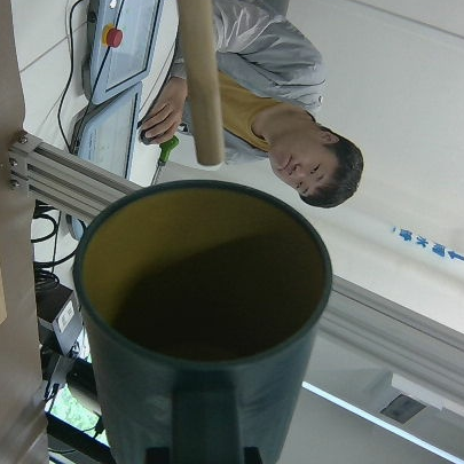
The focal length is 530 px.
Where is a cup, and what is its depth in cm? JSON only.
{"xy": [203, 277], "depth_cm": 21.4}
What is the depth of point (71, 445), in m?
1.23
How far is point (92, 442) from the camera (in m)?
1.24
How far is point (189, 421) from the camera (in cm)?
13.0
